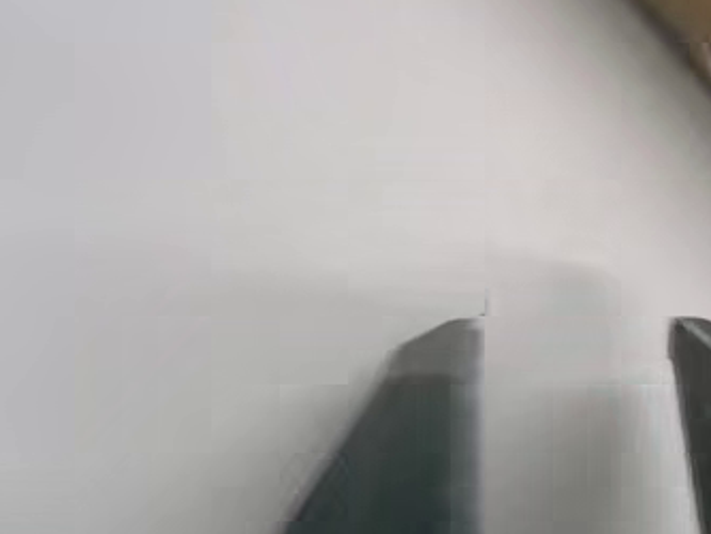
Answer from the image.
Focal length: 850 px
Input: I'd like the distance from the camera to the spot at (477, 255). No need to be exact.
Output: About 11 centimeters from the camera.
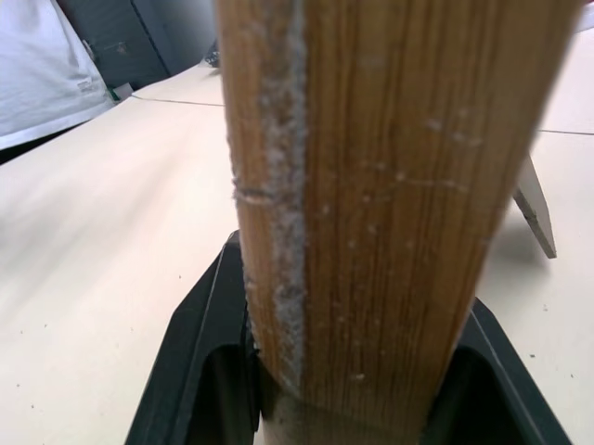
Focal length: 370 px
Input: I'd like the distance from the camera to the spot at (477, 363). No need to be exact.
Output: About 6 centimeters from the camera.
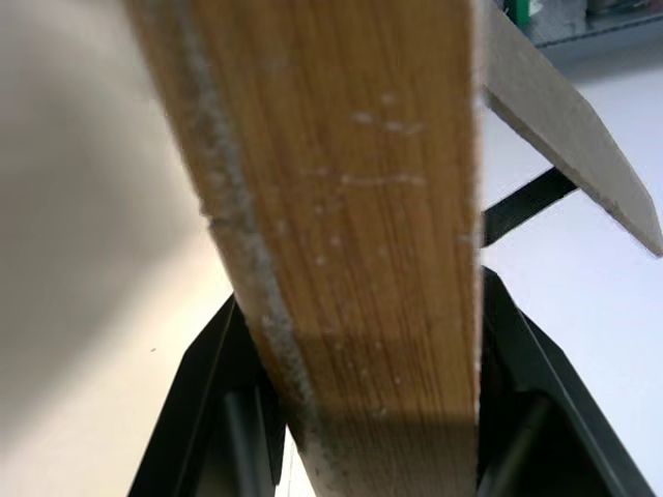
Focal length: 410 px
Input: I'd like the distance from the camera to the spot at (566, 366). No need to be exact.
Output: About 6 centimeters from the camera.
